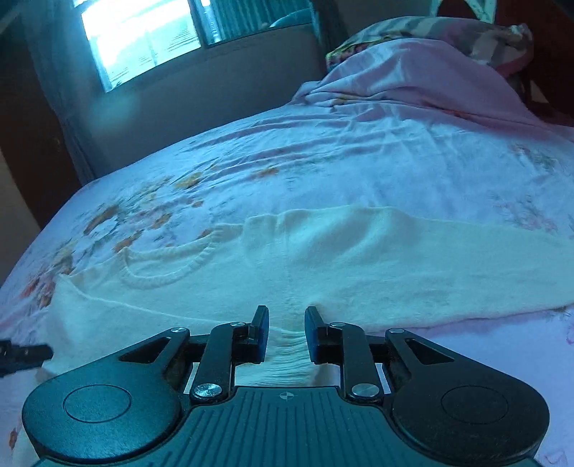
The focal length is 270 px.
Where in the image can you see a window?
[144, 40]

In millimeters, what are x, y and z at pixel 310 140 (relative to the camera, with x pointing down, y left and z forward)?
(-223, -48, 527)

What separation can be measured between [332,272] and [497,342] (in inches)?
6.14

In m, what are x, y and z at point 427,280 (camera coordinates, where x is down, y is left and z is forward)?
(0.027, -0.118, 0.204)

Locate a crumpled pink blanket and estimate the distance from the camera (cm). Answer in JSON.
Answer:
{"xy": [413, 83], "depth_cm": 49.0}

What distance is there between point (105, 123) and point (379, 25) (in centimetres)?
182.9

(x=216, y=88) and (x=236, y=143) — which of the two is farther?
(x=216, y=88)

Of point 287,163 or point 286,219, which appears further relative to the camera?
point 287,163

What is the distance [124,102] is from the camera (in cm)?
141.9

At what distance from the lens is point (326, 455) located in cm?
3.8

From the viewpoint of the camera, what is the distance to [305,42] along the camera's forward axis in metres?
1.393

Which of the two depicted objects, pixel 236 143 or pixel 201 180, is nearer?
pixel 201 180

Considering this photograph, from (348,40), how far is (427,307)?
107.9 cm

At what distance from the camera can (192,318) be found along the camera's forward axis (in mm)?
234

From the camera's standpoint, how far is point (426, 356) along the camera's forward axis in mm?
72

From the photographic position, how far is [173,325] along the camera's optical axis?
0.231 meters

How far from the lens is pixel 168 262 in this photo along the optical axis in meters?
0.320

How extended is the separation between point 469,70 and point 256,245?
65.3 cm

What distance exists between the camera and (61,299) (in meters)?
0.298
